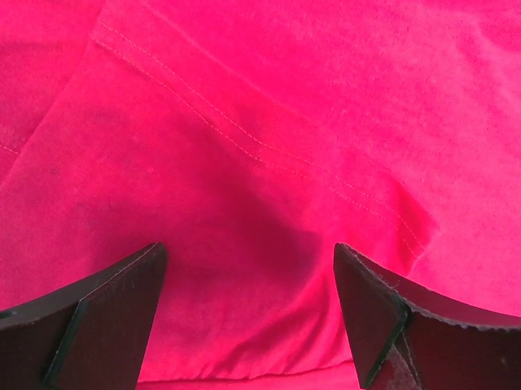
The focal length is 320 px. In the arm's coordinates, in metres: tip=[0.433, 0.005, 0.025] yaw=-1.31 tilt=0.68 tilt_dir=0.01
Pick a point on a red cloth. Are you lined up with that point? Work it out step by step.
Red cloth: at (250, 136)
Spot straight below the gripper: (245, 244)
Gap right in the picture: about 0.002 m
Gap up in the picture: about 0.052 m
Picture right, in the arm's axes = (cos(yaw), sin(yaw)) = (cos(-1.31), sin(-1.31)) = (0.258, -0.966)
Picture up, in the arm's axes = (-sin(yaw), cos(yaw)) = (0.966, 0.258)
Move = gap right * picture right + gap up * picture up = 0.002 * (0.258, -0.966) + 0.052 * (0.966, 0.258) = (0.051, 0.011) m
Goal = tip + move = (0.433, 0.005) + (0.051, 0.011) = (0.484, 0.016) m
Distance to move = sqrt(0.051^2 + 0.011^2) = 0.052 m
Lined up (within 0.02 m)? 0.052 >= 0.02, so no
